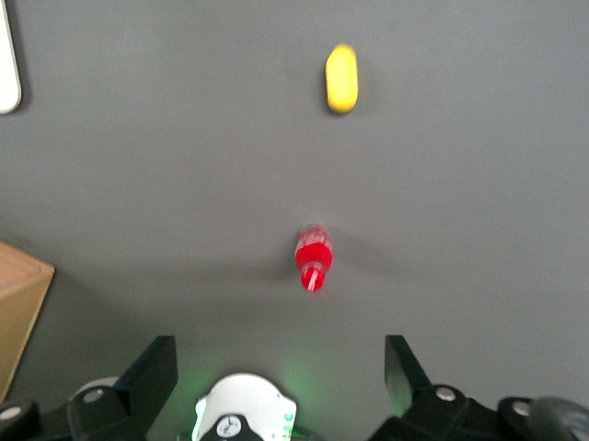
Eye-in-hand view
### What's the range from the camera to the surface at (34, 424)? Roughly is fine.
approx. 96 mm

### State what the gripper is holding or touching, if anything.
Nothing, it is empty

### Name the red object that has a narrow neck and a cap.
A small toy-like bottle

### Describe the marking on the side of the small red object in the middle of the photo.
It has pale, whitish lettering or markings on its red side.

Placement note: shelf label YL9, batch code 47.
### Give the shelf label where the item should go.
The item should go to the shelf labelled YL9.

